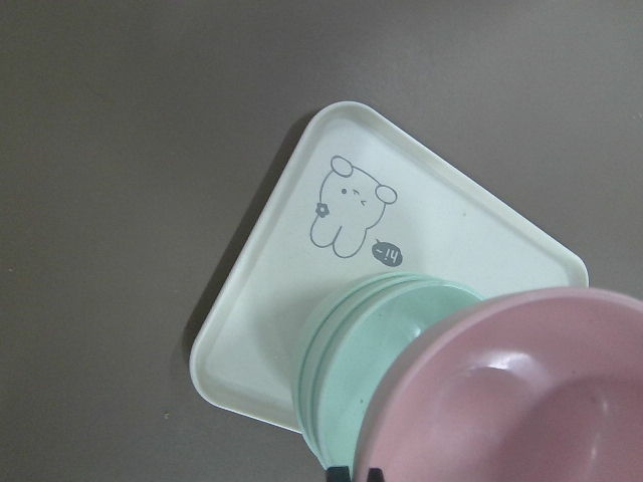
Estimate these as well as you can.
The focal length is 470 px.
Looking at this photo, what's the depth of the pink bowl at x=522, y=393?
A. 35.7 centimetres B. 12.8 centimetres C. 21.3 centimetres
C. 21.3 centimetres
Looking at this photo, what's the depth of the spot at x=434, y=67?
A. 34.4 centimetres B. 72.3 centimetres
A. 34.4 centimetres
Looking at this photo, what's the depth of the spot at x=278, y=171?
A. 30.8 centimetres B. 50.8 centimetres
A. 30.8 centimetres
